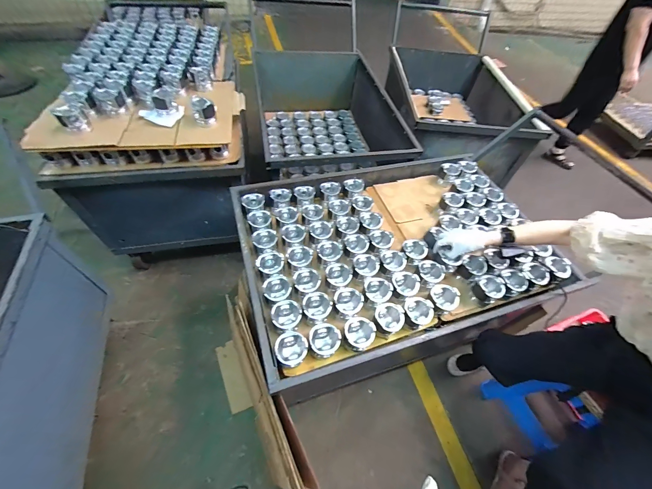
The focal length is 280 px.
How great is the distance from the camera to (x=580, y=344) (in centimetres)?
90.2

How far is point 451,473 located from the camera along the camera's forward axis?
3.800 feet

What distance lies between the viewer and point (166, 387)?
1.24m

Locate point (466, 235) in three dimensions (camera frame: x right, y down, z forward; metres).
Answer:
(0.465, -0.029, 0.913)

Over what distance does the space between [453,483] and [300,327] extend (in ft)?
3.33

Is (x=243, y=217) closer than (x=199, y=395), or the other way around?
(x=243, y=217)

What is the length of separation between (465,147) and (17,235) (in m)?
2.02

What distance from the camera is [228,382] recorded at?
49.33 inches

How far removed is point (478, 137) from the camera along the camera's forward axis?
1.58 metres

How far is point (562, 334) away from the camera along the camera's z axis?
93.5cm

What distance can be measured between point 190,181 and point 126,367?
2.836 ft

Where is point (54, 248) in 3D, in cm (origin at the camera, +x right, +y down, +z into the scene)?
(-85.5, 1.3, 87.3)

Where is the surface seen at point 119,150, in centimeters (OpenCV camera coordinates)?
(-73.5, -33.6, 98.5)

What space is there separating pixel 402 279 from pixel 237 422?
915 millimetres

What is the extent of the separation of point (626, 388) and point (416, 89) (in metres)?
2.29

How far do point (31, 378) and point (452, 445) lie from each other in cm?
152.8

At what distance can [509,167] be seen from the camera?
1.67 metres

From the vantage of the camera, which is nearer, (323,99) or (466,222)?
(466,222)

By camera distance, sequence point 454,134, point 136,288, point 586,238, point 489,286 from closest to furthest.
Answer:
point 586,238
point 489,286
point 136,288
point 454,134

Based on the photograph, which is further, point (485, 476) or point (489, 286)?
point (485, 476)

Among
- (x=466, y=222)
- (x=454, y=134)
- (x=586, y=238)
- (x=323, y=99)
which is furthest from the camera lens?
(x=323, y=99)

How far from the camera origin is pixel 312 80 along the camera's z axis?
2095mm

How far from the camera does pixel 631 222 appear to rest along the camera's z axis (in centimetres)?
74.0
